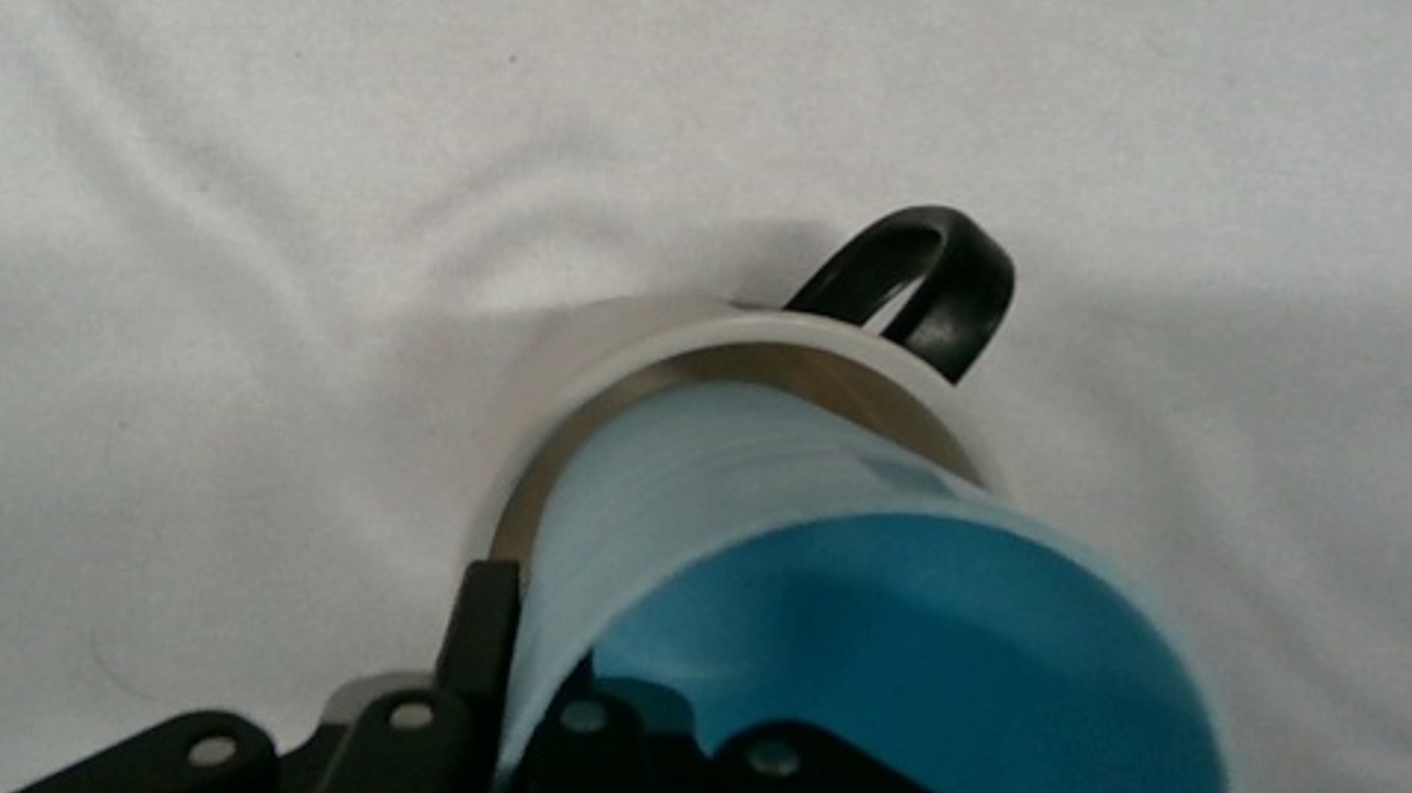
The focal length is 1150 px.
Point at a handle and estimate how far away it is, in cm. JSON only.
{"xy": [921, 290], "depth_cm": 20.4}
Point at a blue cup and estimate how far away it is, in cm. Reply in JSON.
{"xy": [885, 664], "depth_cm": 17.3}
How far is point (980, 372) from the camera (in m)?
0.270
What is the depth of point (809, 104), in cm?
26.4
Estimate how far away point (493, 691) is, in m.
0.129
